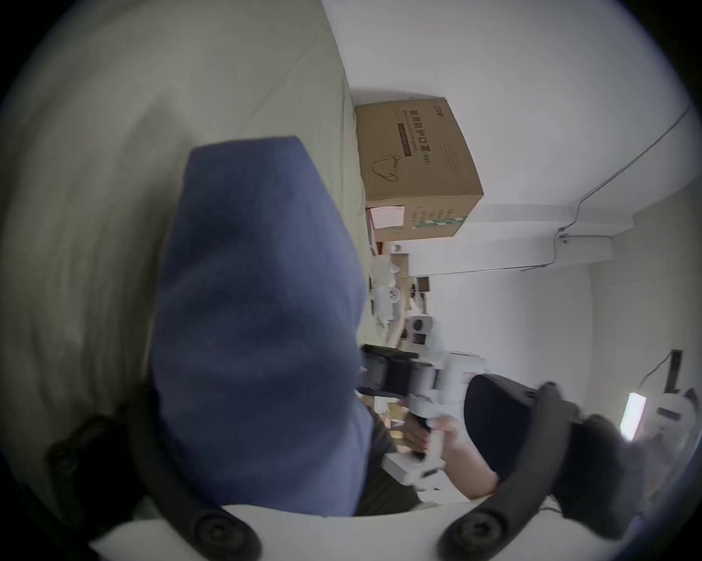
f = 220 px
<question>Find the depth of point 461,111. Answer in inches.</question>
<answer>33.5 inches.</answer>
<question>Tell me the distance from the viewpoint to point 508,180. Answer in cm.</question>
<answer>141.7 centimetres.</answer>
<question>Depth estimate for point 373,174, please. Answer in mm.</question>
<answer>816 millimetres.</answer>
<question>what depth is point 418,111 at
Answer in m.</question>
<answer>0.833 metres.</answer>
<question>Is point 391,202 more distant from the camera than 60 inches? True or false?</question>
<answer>False.</answer>
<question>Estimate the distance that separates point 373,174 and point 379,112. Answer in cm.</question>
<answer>41.7 centimetres.</answer>
